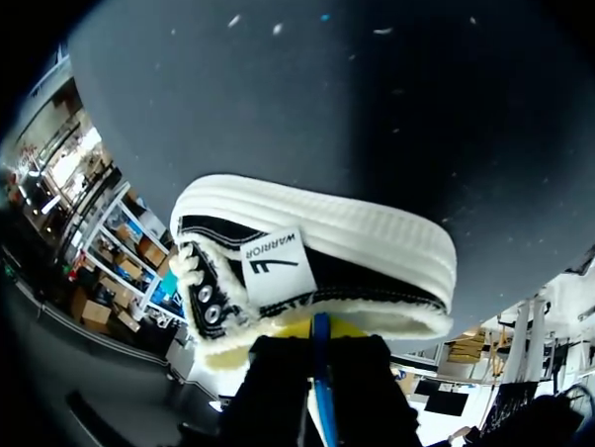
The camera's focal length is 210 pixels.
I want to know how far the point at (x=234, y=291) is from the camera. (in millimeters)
103
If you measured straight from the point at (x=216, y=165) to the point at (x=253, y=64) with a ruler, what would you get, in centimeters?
9.0
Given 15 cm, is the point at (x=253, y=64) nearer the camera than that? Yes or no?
Yes.
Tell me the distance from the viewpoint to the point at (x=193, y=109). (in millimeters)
108
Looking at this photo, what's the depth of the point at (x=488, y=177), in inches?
2.2
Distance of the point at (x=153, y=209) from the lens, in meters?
0.415
